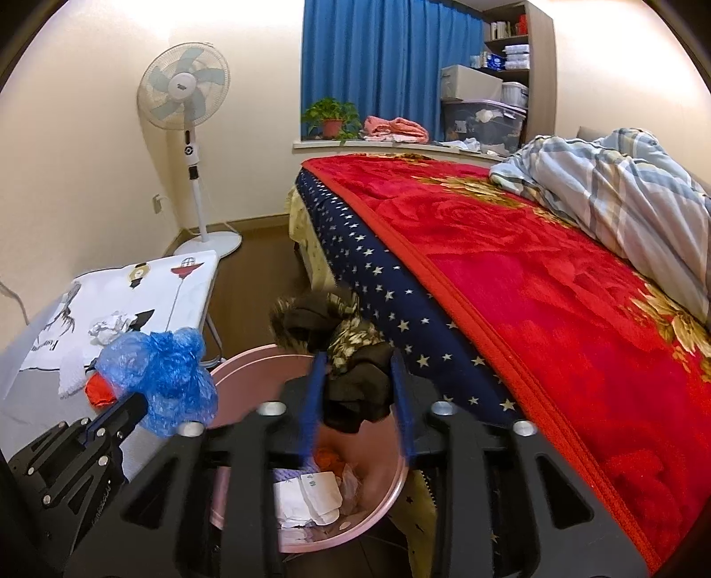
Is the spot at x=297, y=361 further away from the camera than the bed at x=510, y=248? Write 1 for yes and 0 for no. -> 1
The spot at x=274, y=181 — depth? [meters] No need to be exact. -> Around 1.45 meters.
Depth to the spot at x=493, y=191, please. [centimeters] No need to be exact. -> Around 61 centimeters.
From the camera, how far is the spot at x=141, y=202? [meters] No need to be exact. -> Around 0.89 meters.
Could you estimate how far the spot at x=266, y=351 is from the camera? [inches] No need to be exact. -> Around 13 inches.
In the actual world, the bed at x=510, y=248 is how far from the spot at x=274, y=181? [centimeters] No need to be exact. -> Around 146 centimeters.
